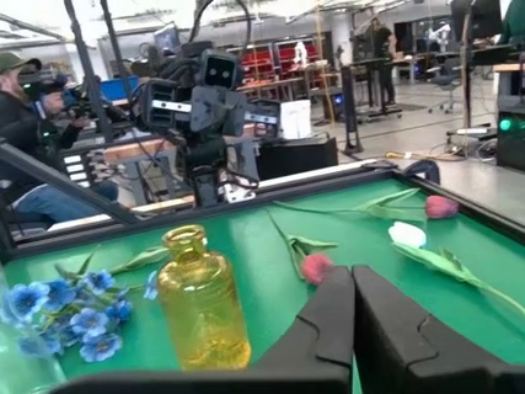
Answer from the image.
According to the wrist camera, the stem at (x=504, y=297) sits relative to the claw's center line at 6 inches down.
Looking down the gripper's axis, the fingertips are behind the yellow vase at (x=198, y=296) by 5 inches.
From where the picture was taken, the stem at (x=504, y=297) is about 15 inches away.
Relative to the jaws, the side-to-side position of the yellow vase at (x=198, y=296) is 3 inches to the left.
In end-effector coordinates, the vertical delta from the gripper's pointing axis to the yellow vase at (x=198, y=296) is 3 inches down.
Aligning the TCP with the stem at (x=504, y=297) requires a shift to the right.
